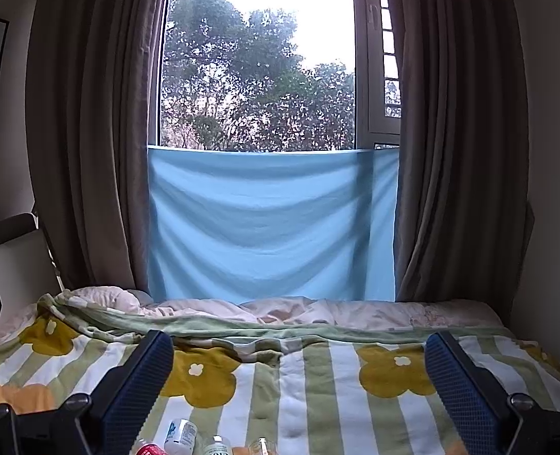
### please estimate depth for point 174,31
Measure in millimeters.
Maybe 1091 mm.

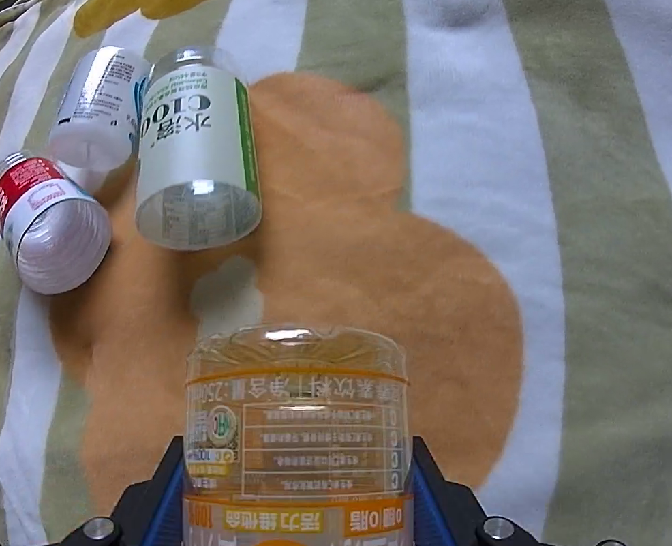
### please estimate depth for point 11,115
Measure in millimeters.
Maybe 328 mm.

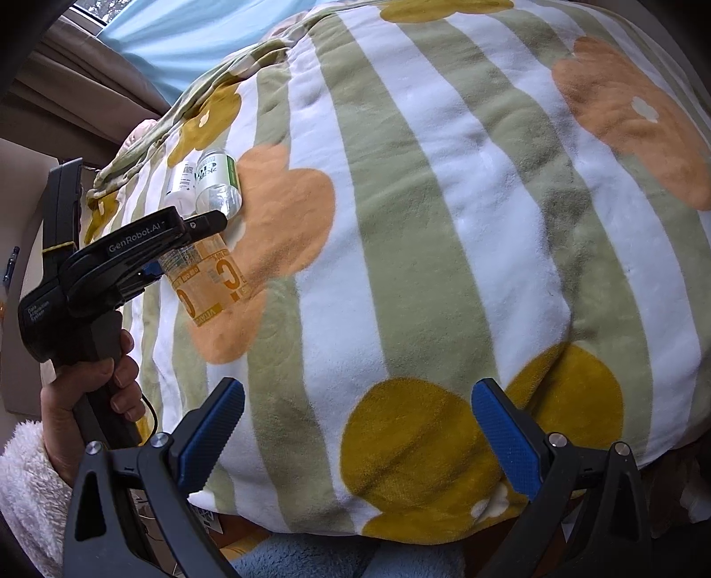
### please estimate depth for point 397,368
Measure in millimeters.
Maybe 183 mm.

